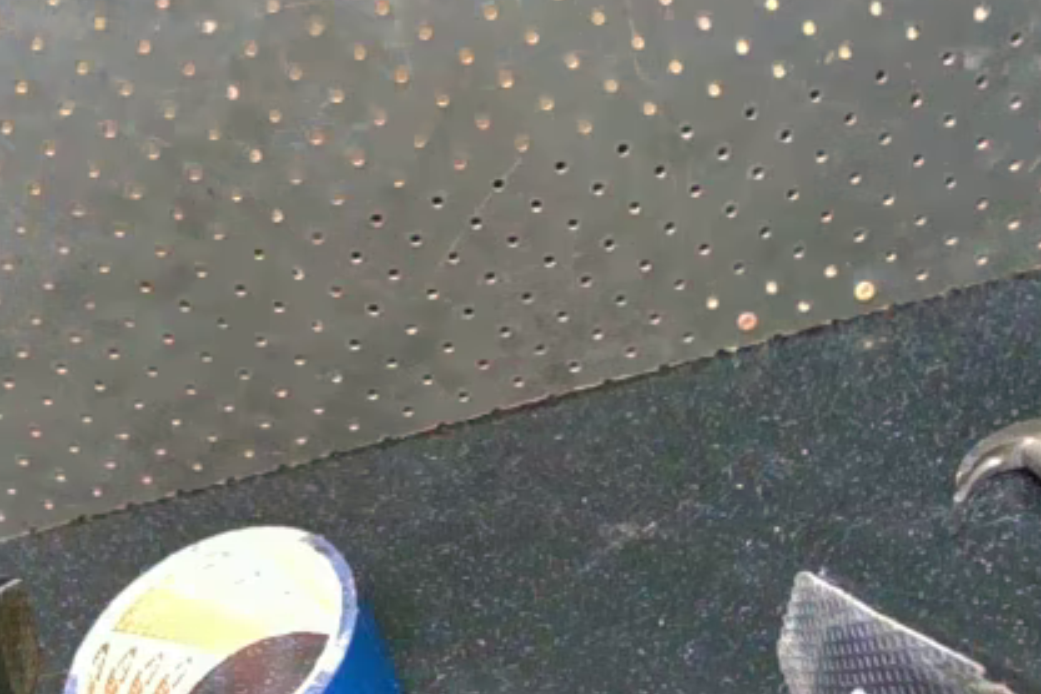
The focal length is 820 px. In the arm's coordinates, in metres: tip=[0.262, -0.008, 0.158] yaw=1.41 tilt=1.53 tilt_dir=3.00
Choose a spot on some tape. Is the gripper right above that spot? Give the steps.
Tape: pixel (228, 680)
Where the gripper would land: below the picture
Error right in the picture ≈ -0.113 m
Error up in the picture ≈ 0.114 m
Picture right, in the arm's axes = (cos(yaw), sin(yaw)) = (cos(1.41), sin(1.41)) = (0.160, 0.987)
Picture up, in the arm's axes = (-sin(yaw), cos(yaw)) = (-0.987, 0.160)
Move = error right × picture right + error up × picture up = -0.113 × (0.160, 0.987) + 0.114 × (-0.987, 0.160) = (-0.131, -0.093) m
Goal = tip + move = (0.262, -0.008) + (-0.131, -0.093) = (0.131, -0.101) m
Length of the move = √((-0.131)² + (-0.093)²) = 0.161 m
Lined up (within 0.02 m)? 0.161 ≥ 0.02, so no
